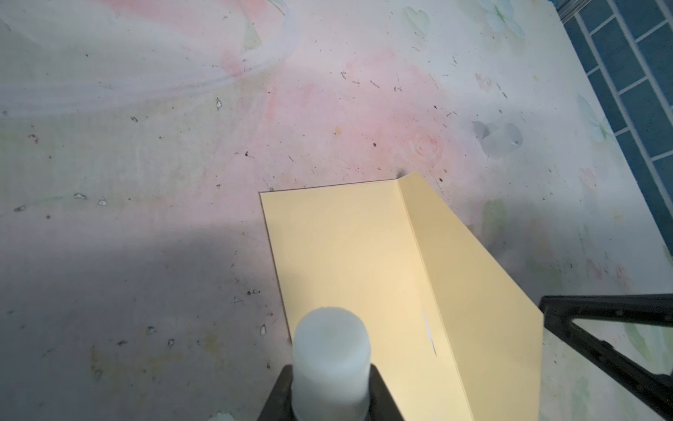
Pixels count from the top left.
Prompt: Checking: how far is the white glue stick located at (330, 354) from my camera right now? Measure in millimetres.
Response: 64

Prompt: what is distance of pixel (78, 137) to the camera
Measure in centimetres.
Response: 13

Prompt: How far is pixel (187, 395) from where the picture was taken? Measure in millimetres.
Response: 108

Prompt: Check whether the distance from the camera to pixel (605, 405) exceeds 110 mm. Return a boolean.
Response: True

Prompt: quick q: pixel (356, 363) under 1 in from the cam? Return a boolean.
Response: False

